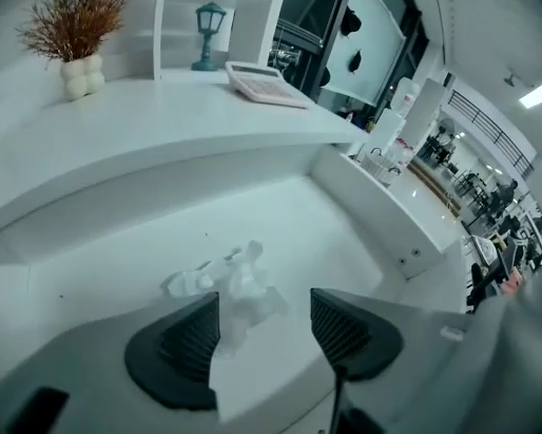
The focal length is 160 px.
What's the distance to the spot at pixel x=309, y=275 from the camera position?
19.5 centimeters

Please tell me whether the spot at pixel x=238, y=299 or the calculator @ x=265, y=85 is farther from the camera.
The calculator @ x=265, y=85

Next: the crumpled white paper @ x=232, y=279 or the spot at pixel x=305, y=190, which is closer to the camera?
The crumpled white paper @ x=232, y=279

